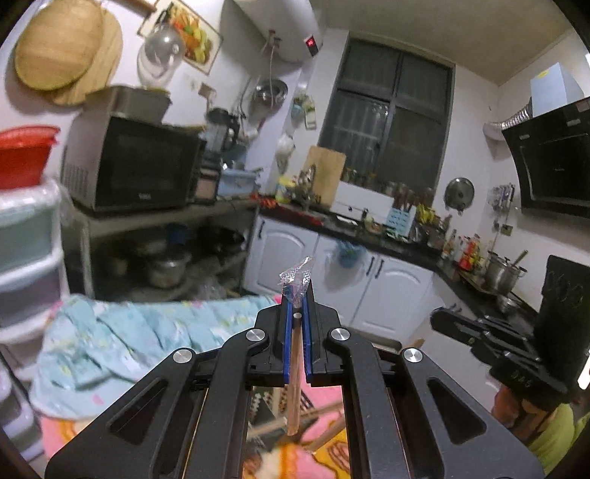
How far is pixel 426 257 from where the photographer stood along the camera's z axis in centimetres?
148.4

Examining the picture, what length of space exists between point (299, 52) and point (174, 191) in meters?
1.460

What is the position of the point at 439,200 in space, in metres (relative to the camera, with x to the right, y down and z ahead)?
(1.264, -0.338, 1.731)

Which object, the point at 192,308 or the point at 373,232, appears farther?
the point at 373,232

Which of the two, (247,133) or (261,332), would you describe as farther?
(247,133)

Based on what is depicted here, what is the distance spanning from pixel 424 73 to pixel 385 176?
49.90 inches

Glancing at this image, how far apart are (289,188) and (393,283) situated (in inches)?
44.05

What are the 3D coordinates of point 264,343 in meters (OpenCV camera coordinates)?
(-0.011, 0.037, 0.076)

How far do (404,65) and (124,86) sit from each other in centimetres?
245.3

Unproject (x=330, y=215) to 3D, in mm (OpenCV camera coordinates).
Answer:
(296, -199, 1915)

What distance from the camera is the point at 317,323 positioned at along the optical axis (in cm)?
8.6

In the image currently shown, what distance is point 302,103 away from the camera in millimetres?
1697

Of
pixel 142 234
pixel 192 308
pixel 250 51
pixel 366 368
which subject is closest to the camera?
pixel 366 368

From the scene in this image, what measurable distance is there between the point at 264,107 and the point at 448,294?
180.6 centimetres

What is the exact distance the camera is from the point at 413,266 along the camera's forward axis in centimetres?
137.0

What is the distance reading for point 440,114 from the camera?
1675 mm

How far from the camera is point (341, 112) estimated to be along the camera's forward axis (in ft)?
6.467

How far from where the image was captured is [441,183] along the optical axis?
1.703 metres

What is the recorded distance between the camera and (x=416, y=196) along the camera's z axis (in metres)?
1.803

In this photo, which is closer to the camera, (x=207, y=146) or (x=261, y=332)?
(x=261, y=332)

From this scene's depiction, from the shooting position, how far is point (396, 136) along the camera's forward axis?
1.852 meters

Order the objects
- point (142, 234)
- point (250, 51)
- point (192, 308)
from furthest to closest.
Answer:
point (250, 51)
point (142, 234)
point (192, 308)

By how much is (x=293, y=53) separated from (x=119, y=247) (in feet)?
5.655
